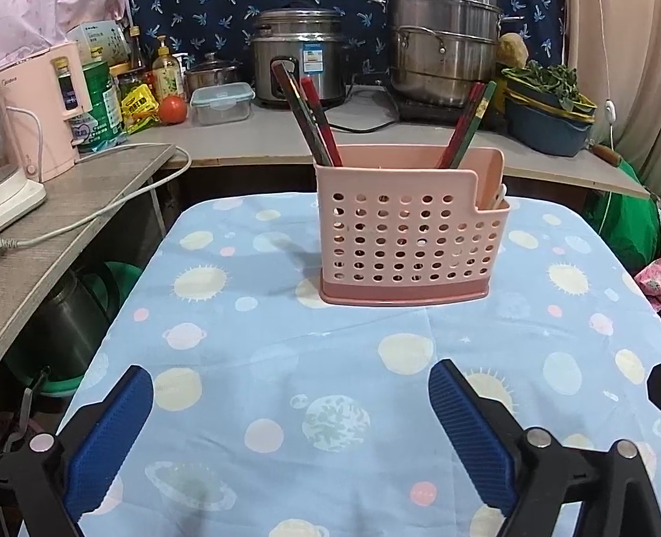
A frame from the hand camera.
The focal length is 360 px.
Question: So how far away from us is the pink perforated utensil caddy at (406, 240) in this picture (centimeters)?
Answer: Somewhere near 31.8 cm.

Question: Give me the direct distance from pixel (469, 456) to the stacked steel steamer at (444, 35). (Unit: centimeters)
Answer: About 78.7 cm.

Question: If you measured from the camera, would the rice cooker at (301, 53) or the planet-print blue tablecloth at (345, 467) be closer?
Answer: Going with the planet-print blue tablecloth.

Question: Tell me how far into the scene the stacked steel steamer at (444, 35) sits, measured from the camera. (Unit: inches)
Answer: Depth: 24.3 in.

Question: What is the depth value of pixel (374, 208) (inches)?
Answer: About 11.8 in.

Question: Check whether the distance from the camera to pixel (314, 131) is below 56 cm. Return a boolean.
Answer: true

